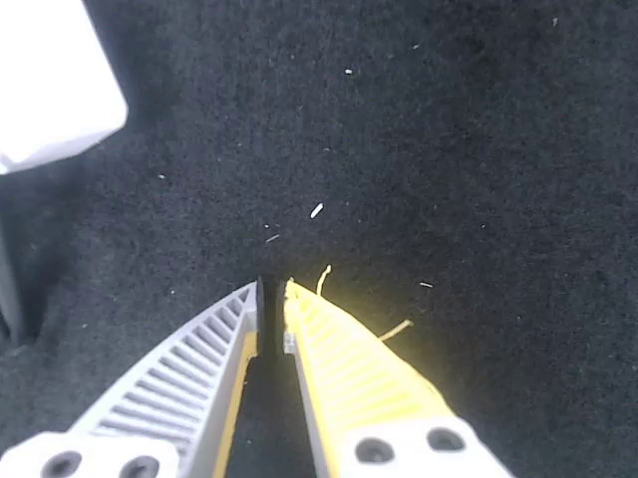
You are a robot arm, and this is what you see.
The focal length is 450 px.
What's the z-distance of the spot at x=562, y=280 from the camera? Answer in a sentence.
The scene depth at the spot at x=562, y=280 is 0.15 m.
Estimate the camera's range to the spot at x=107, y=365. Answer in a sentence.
The spot at x=107, y=365 lies at roughly 0.14 m from the camera.
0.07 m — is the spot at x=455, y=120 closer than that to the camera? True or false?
false
